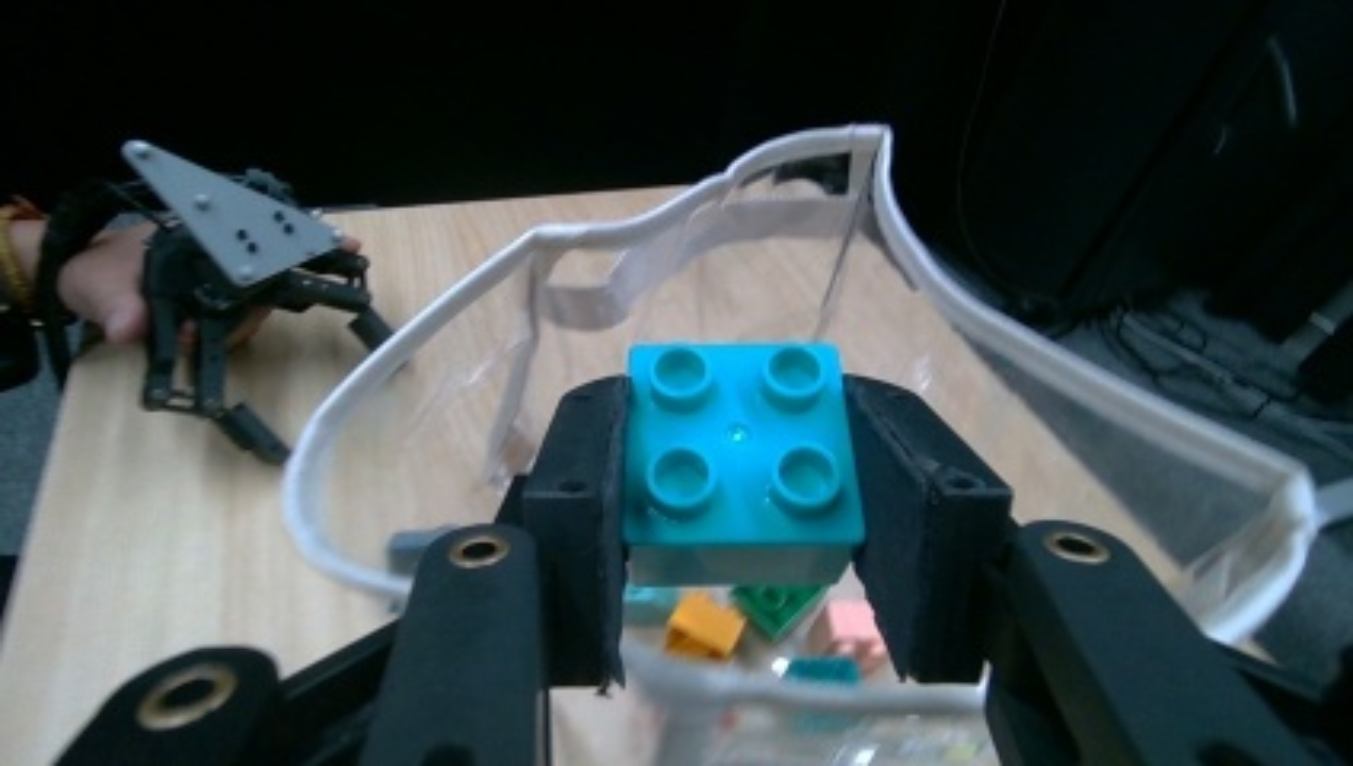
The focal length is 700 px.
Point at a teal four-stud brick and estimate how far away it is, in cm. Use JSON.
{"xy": [741, 458], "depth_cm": 9.7}
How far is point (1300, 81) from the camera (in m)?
1.323
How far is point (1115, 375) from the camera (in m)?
1.599
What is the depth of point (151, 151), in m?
0.296
